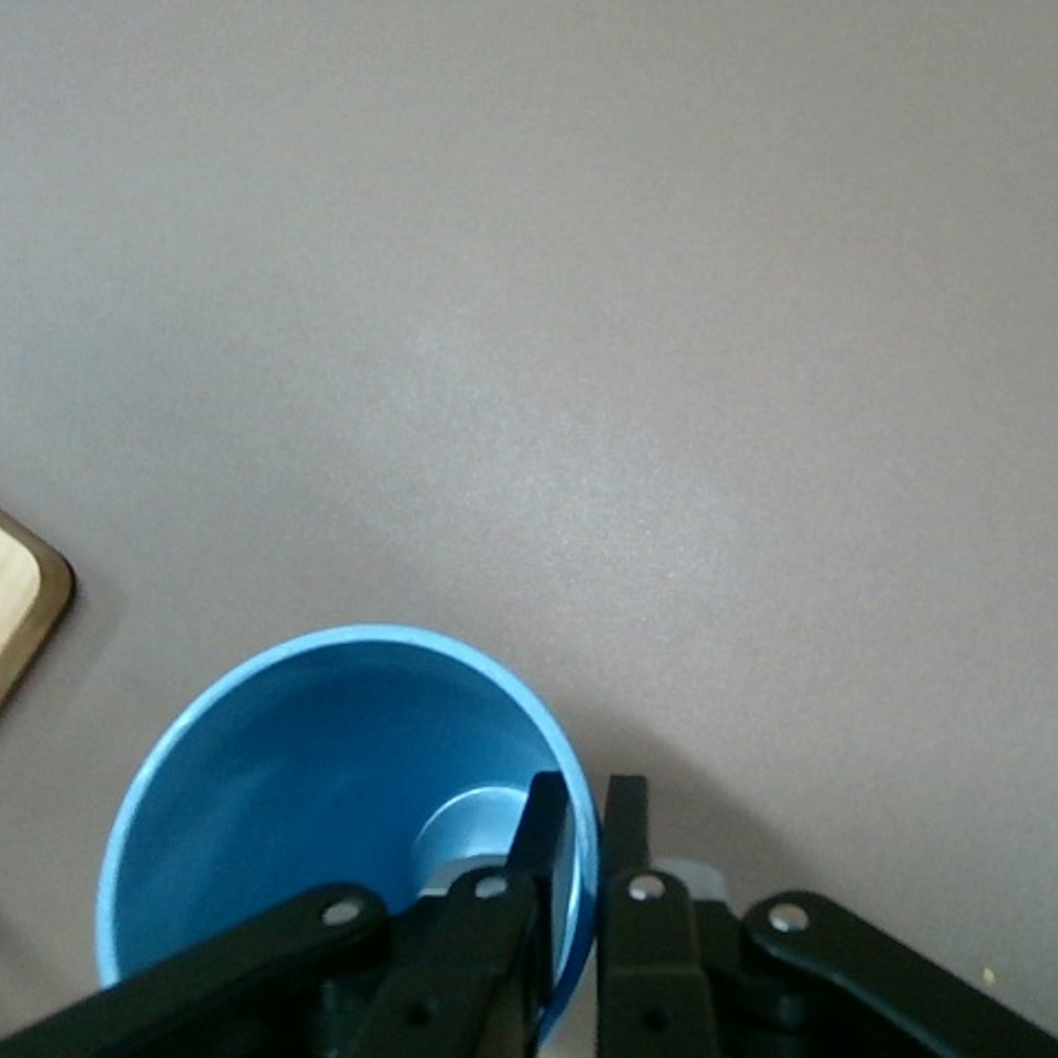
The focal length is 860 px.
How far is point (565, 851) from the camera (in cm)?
15.1
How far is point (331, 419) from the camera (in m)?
0.263
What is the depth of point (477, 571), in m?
0.248
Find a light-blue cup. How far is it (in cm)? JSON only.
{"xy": [369, 754], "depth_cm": 18.7}
